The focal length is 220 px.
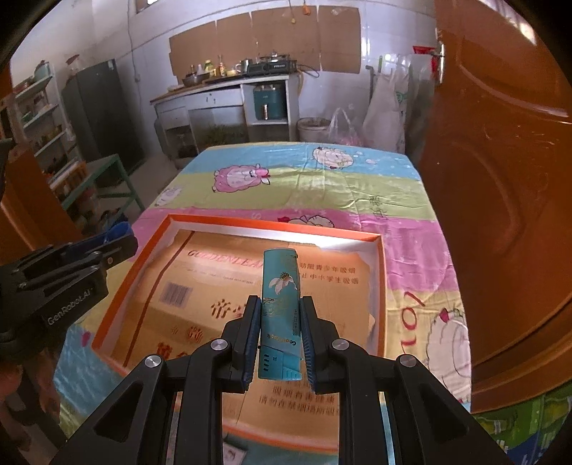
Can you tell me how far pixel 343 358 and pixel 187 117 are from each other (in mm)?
1960

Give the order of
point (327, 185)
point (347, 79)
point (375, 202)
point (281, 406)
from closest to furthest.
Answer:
point (281, 406), point (375, 202), point (327, 185), point (347, 79)

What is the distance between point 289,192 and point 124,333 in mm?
329

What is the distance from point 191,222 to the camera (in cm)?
30.5

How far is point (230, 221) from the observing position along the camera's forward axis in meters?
0.284

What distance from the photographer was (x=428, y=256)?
0.255 meters

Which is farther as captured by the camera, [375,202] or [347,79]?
[347,79]

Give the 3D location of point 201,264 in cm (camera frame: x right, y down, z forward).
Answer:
(-10.3, 2.5, 27.0)

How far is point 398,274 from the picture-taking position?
0.242m

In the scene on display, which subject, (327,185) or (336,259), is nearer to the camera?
(336,259)

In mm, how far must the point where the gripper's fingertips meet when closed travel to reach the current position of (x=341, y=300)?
114

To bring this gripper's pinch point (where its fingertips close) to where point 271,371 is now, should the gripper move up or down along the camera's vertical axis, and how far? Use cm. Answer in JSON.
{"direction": "down", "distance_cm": 2.7}

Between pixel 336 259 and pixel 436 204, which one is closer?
pixel 336 259

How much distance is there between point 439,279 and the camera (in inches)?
9.06

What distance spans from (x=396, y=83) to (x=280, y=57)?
31.89 inches

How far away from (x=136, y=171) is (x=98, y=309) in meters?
2.531

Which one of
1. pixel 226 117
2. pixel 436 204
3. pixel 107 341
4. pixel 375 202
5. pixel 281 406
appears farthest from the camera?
pixel 226 117

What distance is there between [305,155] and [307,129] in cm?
128.7

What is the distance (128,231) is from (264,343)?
0.489ft

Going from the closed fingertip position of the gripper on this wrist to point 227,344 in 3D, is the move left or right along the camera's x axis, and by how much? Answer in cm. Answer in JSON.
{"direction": "left", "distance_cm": 2.1}

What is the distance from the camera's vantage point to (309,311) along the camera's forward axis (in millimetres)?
104

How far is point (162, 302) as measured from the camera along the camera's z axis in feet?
0.760

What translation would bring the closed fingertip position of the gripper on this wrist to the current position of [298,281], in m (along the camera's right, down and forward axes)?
(0.009, -0.015, 0.003)

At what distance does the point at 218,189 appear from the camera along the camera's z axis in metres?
0.395

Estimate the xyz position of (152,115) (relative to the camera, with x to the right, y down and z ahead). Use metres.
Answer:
(-1.532, -1.529, 1.950)

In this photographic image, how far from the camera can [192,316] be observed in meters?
0.220

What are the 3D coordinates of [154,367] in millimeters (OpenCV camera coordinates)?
(-43, 41, 57)
